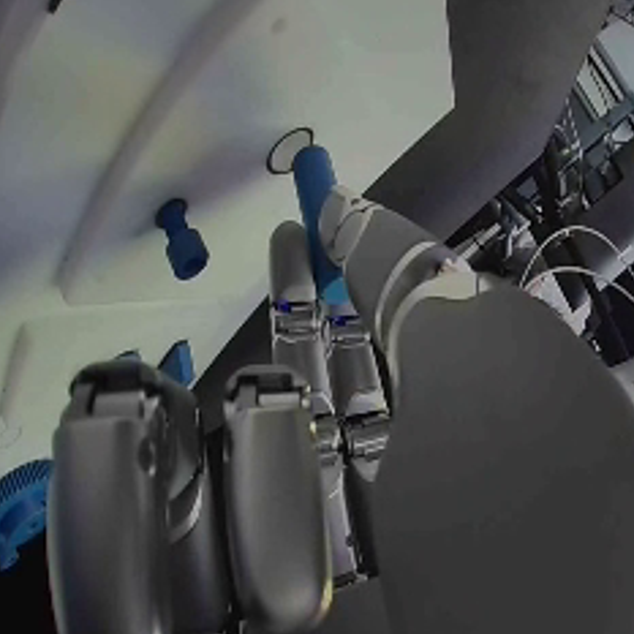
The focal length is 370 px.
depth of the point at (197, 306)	20.0 centimeters.
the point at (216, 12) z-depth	8.5 centimeters.
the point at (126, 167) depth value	10.2 centimeters.
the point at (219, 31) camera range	8.9 centimeters.
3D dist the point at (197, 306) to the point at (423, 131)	15.9 centimeters.
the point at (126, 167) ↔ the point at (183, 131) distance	1.9 centimeters.
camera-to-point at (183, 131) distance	10.6 centimeters.
